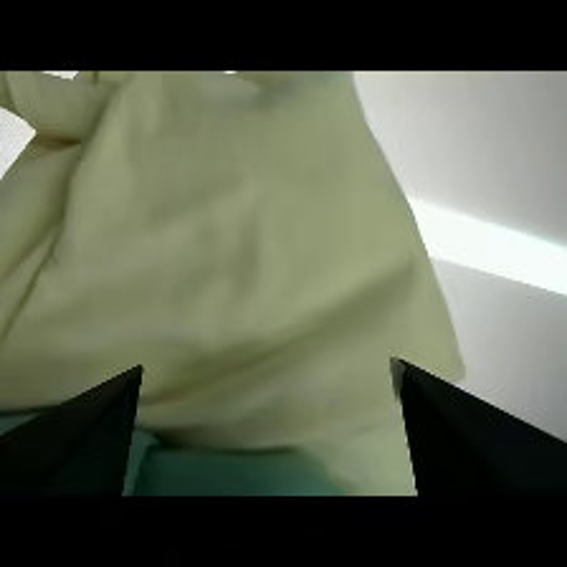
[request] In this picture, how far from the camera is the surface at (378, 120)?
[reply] 10.9 in
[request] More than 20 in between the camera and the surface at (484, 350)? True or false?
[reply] false
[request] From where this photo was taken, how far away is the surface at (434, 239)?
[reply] 11.1 in
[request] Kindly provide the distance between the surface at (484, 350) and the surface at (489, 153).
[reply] 3.6 in
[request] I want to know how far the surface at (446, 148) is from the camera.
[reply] 11.1 in
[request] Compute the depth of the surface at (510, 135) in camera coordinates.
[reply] 11.1 in
